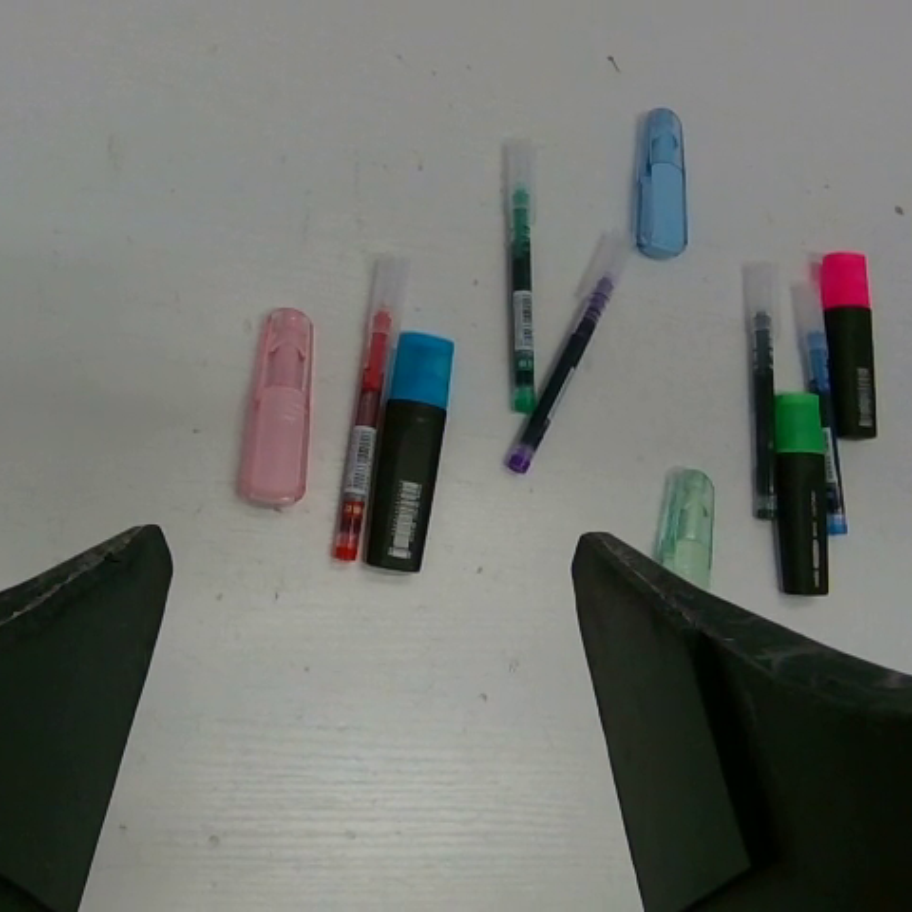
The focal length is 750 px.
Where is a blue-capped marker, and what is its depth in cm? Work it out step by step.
Pixel: (660, 156)
Edges: (637, 184), (684, 184)
Apparent span = 684 - 637 = 47 px
Actual span ≈ 2.5 cm
Distance from the camera = focal length × actual span / apparent span = 750 × 2.5 / 47 = 39.9 cm
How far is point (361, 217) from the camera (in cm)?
35.0
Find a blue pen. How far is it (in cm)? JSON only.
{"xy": [812, 331], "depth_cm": 41.5}
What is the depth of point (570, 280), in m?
0.38
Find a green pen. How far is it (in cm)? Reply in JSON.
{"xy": [519, 152], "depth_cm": 38.1}
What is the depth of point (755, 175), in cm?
42.5
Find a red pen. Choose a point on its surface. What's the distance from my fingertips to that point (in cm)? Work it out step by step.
Where the fingertips would meet: at (367, 547), depth ≈ 14.9 cm
Red pen: at (390, 266), depth ≈ 34.9 cm
Ahead = object depth - fingertip depth = 34.9 - 14.9 = 20.0 cm
Right of the fingertips ≈ 0.4 cm
Down from the fingertips ≈ -10.9 cm
Distance = √(ahead² + right² + down²) = √(20.0² + 0.4² + (-10.9)²) = 22.8 cm
